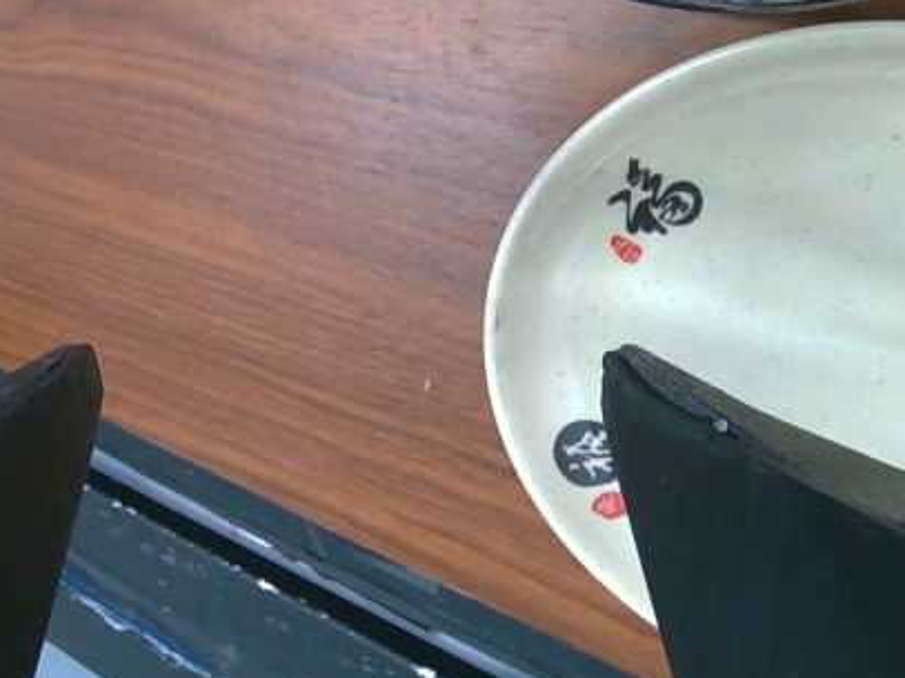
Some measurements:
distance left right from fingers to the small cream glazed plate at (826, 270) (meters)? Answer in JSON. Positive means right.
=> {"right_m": 0.099}
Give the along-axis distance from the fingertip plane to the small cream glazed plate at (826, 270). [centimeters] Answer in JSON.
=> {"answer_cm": 3.1}
